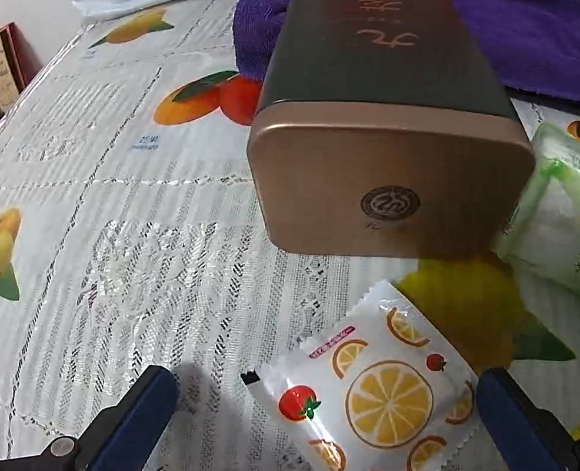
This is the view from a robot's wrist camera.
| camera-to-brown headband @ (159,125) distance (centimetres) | not visible |
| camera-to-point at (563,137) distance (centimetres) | 9.0 |
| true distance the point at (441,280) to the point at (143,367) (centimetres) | 11.4 |
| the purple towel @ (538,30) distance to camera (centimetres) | 23.0 |
